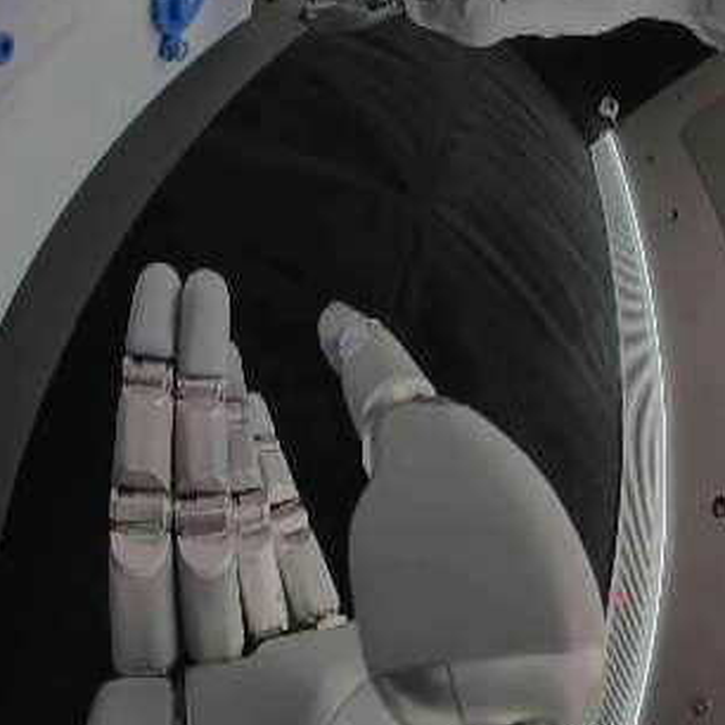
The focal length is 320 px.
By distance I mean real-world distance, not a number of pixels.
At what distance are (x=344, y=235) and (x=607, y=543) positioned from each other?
62.16 inches

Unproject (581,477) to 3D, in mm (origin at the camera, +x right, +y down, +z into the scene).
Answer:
(938, 348, 1142)

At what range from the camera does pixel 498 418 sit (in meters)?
0.965

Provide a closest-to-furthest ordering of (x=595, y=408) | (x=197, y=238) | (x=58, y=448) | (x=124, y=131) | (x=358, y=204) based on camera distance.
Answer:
(x=124, y=131) → (x=58, y=448) → (x=197, y=238) → (x=358, y=204) → (x=595, y=408)

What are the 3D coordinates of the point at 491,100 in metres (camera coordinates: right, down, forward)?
(0.712, -1.196, 1.544)

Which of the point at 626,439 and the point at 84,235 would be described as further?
the point at 626,439

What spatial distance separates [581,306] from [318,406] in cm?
149.9

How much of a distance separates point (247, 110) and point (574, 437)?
1.501 m

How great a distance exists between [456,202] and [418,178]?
6.48 inches

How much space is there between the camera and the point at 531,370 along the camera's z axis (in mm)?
1104

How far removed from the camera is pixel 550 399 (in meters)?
1.129

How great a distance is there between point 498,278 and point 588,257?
3.444 feet

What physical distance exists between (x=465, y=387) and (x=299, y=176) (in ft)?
2.194

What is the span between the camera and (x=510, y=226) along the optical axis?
1.260 meters

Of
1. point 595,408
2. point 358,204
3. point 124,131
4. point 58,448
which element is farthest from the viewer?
point 595,408

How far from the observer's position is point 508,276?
3.805 feet

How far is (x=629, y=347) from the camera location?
1608mm

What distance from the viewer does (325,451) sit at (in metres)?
0.588

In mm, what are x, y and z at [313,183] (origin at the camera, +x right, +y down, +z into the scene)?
(-128, -400, 847)

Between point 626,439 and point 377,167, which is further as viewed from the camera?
point 626,439

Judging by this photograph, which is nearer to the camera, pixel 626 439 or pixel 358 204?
pixel 358 204

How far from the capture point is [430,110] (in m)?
1.211

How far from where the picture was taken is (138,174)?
0.278 meters
